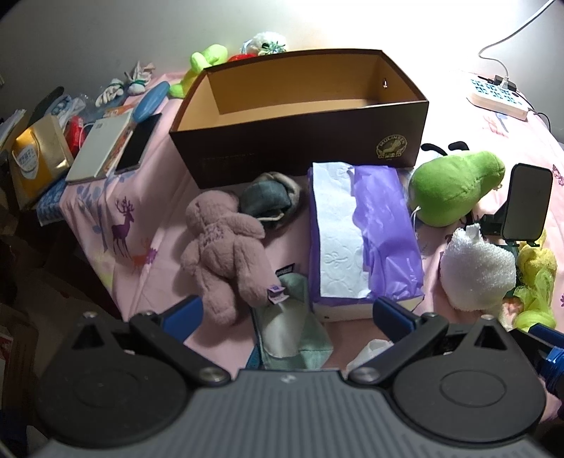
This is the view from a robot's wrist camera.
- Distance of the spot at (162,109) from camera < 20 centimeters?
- Nope.
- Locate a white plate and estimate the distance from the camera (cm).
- I can't tell, because I don't see any white plate.
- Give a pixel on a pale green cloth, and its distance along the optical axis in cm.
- (293,324), 23.3 centimeters
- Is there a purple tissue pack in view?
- Yep.
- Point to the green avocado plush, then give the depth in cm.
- (455,187), 23.8 centimeters
